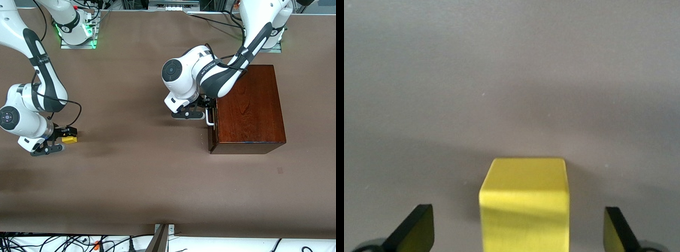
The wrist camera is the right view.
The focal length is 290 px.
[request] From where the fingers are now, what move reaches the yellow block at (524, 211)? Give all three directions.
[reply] 0.2 cm right / 0.4 cm up / 0.5 cm back.
